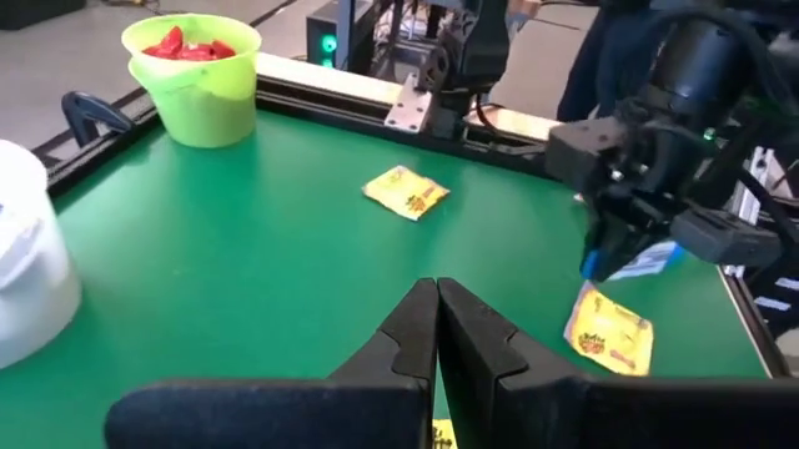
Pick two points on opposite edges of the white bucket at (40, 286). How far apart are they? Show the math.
Physical size ≈ 13.8 cm
Edges: (40, 162), (40, 347)
Size in the image = 347 - 162 = 185 px
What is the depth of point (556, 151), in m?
0.28
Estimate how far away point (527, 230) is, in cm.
47.0
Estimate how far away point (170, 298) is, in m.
0.35
